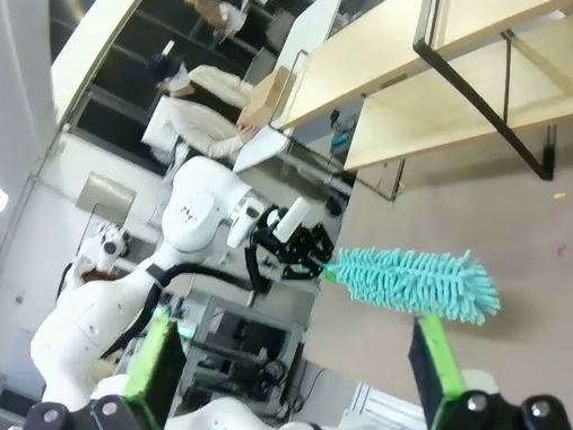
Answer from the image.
Relative to the camera, point (3,148) sits at a depth of 3071 millimeters.
Point (68,229) lies at roughly 4905 millimeters from the camera.
From the camera's viewpoint, the farther of point (378,395) and point (283,342) is point (283,342).
In this image, the depth of point (371,273) is roughly 625 millimeters.
